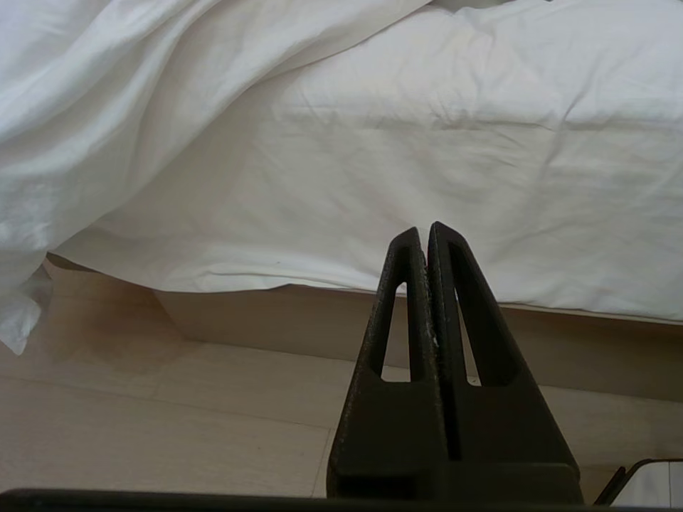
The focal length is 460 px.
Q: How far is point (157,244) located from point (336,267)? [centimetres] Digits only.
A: 25.0
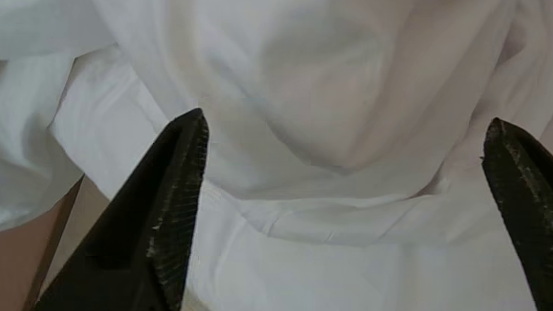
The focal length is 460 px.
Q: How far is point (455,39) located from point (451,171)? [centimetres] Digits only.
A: 7.3
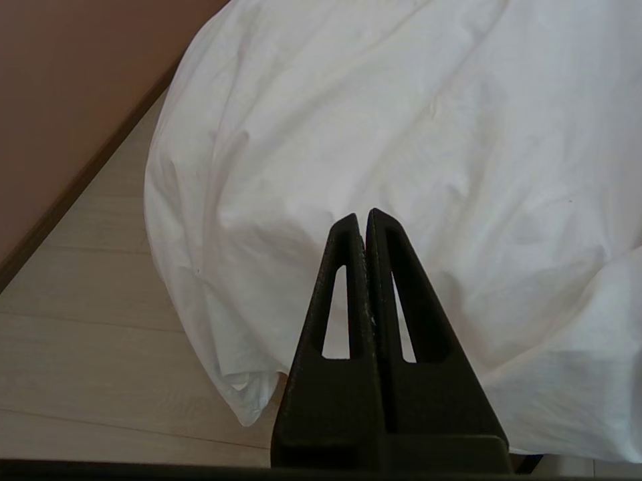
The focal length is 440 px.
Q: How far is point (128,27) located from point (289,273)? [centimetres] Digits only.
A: 147.9
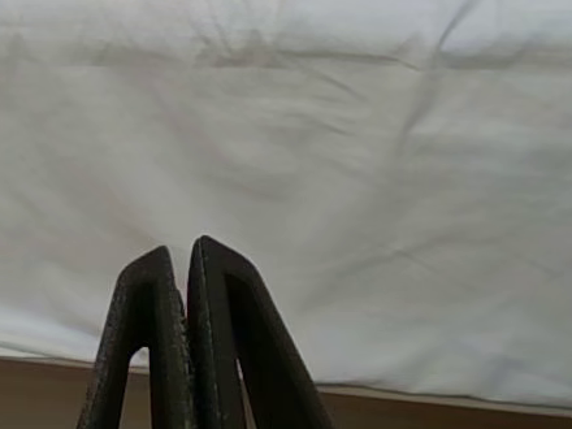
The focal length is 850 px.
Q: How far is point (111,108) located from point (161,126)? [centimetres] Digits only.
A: 2.9
